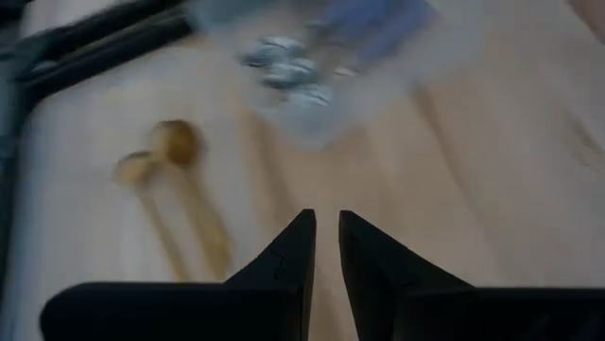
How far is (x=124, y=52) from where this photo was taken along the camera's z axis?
0.34m

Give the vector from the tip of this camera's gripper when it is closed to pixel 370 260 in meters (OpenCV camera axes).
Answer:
(0.006, 0.002, -0.037)

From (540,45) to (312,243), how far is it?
272mm

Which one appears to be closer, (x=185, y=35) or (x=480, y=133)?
(x=480, y=133)

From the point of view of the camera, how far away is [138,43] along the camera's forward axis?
331mm

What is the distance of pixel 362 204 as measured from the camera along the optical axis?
228 millimetres

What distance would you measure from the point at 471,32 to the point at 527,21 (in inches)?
1.72

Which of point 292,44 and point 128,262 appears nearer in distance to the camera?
point 128,262

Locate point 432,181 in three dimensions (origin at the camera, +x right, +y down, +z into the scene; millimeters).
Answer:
(93, 6, 222)

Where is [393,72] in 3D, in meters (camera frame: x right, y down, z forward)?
(0.076, -0.086, 0.261)

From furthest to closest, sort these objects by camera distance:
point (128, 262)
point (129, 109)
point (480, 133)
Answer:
point (129, 109) → point (128, 262) → point (480, 133)

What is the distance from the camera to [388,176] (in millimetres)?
231

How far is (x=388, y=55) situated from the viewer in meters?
0.27

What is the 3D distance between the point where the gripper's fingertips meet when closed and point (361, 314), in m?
0.03

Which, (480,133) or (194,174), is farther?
(194,174)

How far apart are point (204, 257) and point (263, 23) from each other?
23.4 centimetres

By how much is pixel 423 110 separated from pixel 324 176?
3.72 inches

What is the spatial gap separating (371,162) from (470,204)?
0.07 m

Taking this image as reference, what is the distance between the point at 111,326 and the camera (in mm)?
35

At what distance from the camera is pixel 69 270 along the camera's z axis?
265mm

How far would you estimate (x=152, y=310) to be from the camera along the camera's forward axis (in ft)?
0.11

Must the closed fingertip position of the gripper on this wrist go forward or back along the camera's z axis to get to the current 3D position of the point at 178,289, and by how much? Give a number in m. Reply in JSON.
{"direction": "back", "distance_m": 0.074}

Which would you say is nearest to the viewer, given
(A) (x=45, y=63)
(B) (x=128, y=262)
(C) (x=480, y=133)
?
(C) (x=480, y=133)

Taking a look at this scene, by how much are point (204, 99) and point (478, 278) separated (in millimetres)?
271

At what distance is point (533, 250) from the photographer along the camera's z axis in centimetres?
19.3

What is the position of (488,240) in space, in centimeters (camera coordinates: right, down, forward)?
(12.2, 4.4, 20.1)

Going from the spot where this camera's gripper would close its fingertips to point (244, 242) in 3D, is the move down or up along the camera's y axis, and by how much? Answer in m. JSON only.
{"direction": "down", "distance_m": 0.034}
